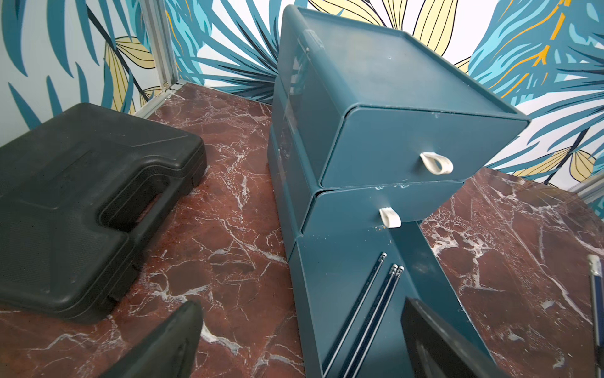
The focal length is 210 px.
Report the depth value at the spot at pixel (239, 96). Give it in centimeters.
About 52.9 cm.
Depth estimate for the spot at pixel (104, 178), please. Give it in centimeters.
About 24.0 cm.
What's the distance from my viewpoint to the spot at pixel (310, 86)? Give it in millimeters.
About 177 mm.
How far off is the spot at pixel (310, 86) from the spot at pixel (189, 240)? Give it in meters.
About 0.239 m.
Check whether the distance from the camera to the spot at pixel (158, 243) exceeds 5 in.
Yes.
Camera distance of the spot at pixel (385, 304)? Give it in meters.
About 0.281 m.
